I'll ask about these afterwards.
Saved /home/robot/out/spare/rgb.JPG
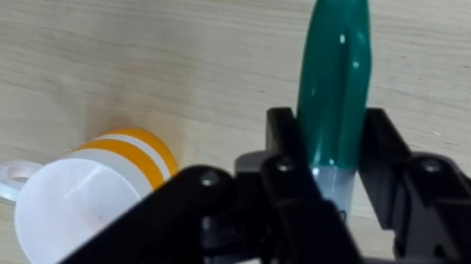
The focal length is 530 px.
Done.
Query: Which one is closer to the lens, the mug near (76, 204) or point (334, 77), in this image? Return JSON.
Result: {"answer": "point (334, 77)"}
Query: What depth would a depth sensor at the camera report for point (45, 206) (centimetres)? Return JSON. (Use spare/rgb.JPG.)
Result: {"answer_cm": 28}
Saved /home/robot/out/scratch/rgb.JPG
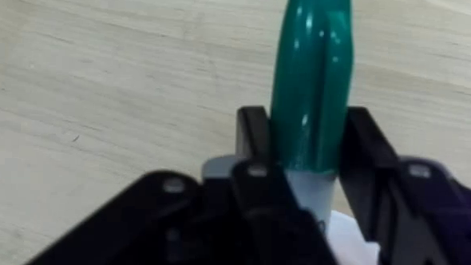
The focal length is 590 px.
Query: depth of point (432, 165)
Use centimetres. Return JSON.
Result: {"answer_cm": 13}
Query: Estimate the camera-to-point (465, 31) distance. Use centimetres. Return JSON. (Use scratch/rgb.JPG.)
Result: {"answer_cm": 31}
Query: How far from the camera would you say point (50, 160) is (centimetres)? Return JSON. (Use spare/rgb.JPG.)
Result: {"answer_cm": 36}
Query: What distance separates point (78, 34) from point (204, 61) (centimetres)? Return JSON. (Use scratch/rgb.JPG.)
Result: {"answer_cm": 7}
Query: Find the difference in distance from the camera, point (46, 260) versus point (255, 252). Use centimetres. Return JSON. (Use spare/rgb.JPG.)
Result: {"answer_cm": 16}
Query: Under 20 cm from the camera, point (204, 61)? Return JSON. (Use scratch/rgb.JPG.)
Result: {"answer": false}
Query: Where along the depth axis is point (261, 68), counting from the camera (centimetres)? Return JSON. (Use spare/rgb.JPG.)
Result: {"answer_cm": 33}
